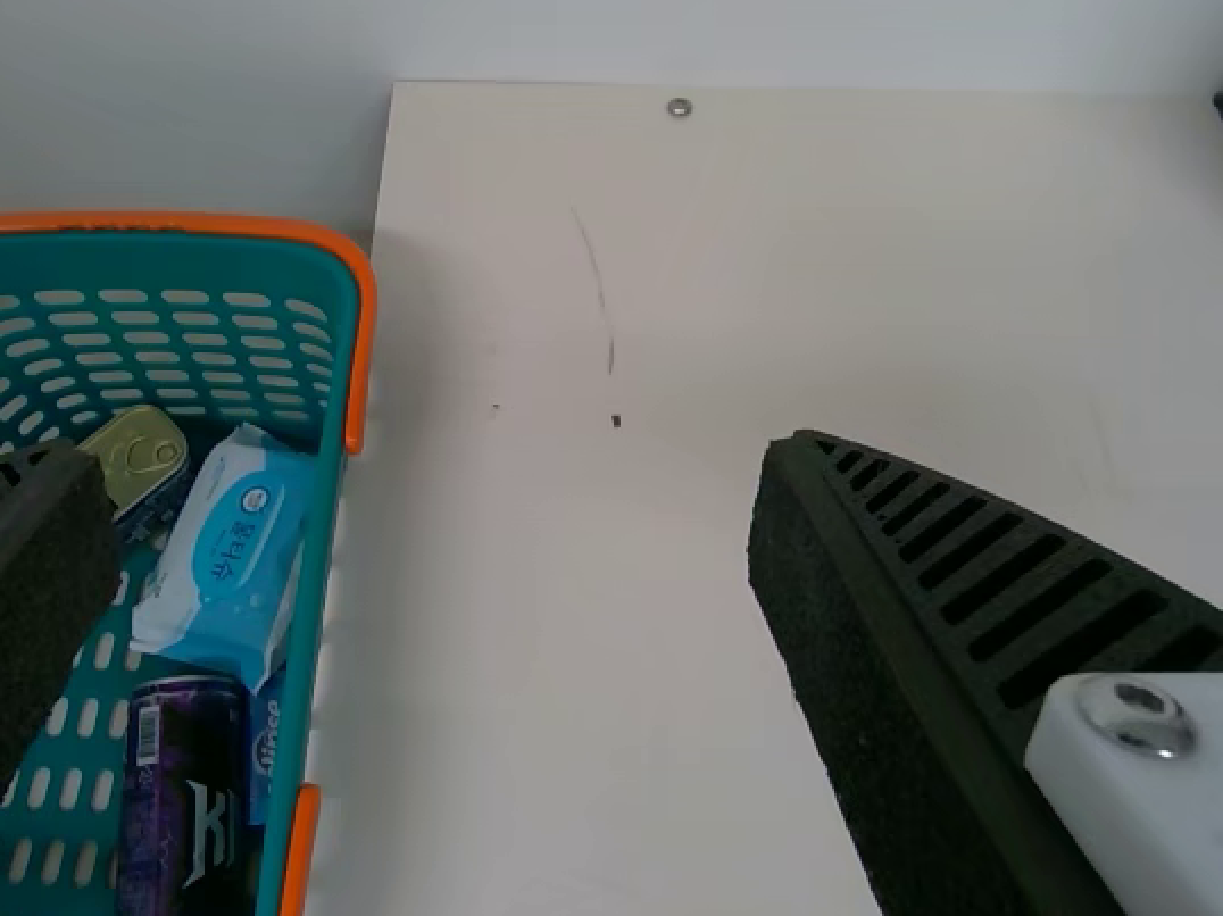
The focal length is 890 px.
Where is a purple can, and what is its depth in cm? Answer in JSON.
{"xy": [185, 808], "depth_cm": 42.4}
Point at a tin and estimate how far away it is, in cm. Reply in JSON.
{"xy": [139, 453], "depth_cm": 52.4}
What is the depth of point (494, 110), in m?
0.53
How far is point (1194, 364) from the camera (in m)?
0.43
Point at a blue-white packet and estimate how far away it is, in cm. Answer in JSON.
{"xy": [233, 558], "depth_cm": 49.0}
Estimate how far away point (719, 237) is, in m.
0.48
